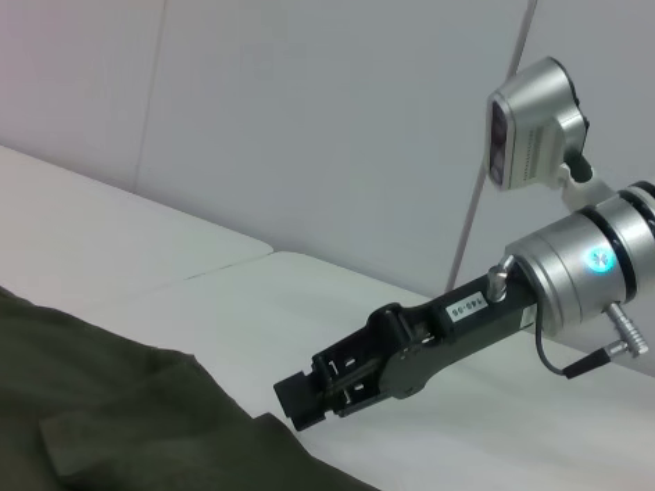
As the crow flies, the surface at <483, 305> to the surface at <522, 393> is 0.22m.
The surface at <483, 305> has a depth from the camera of 0.46m.
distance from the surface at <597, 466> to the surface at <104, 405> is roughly 0.32m
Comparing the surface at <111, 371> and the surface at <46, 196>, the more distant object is the surface at <46, 196>.
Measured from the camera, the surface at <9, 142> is 1.05m away.
